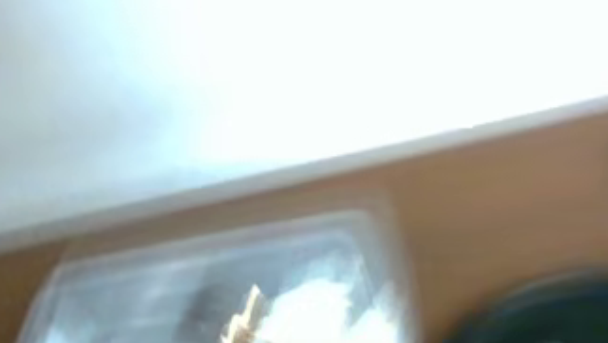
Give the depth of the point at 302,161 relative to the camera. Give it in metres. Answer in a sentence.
Measured from the camera, the point at 302,161 is 0.802 m away.
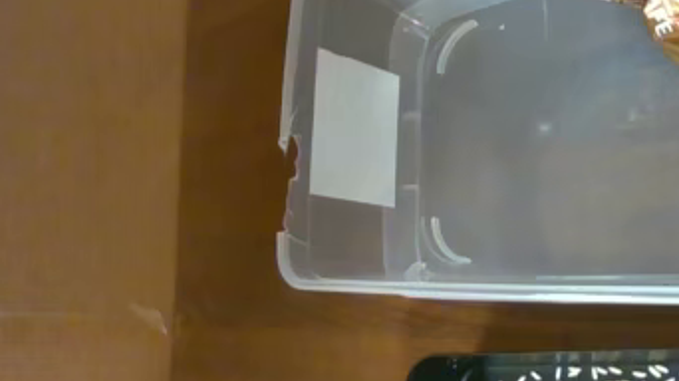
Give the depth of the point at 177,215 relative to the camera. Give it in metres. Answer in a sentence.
Measured from the camera, the point at 177,215 is 0.630 m away.
